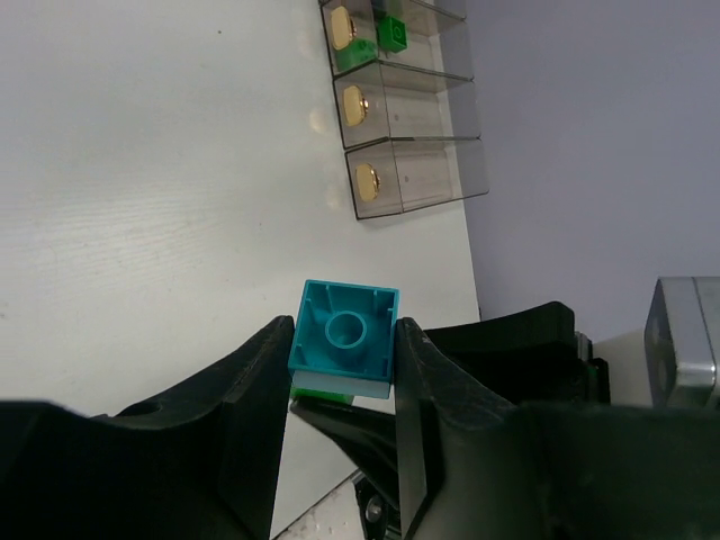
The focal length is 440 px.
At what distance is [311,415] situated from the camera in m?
0.204

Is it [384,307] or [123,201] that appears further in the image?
[123,201]

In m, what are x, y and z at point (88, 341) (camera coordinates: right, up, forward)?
(-0.183, -0.044, 0.298)

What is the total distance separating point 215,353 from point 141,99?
207 millimetres

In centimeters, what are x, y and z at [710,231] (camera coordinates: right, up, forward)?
(44.3, 5.7, 54.2)

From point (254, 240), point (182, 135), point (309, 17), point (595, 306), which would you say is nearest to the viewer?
point (182, 135)

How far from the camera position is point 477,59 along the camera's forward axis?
0.671m

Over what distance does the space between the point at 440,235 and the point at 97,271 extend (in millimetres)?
453

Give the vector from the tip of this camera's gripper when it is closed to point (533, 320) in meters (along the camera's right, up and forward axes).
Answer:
(0.085, -0.002, 0.046)

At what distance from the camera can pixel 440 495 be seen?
65mm

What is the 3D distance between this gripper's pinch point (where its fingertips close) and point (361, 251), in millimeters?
362

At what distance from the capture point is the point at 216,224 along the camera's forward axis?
373mm

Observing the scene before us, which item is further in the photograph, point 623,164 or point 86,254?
point 623,164

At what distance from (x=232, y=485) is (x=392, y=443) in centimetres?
12.2

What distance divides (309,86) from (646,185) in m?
0.452

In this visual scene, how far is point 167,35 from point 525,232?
554mm

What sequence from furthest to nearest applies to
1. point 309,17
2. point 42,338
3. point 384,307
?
point 309,17
point 42,338
point 384,307

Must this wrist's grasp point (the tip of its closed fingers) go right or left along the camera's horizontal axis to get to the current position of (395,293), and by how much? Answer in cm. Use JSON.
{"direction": "right", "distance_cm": 1.8}

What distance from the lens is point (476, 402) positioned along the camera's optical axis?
3.10 inches

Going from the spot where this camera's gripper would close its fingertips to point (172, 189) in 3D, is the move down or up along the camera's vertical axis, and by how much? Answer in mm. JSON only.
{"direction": "up", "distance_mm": 86}

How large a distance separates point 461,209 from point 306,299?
581 mm

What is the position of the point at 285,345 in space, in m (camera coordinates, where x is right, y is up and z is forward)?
(-0.021, -0.021, 0.132)

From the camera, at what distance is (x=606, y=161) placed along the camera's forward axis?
59.5cm

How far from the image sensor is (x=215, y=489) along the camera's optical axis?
70mm

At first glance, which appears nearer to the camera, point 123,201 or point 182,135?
point 123,201

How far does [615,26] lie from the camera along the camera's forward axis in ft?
1.812

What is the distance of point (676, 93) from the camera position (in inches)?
20.91
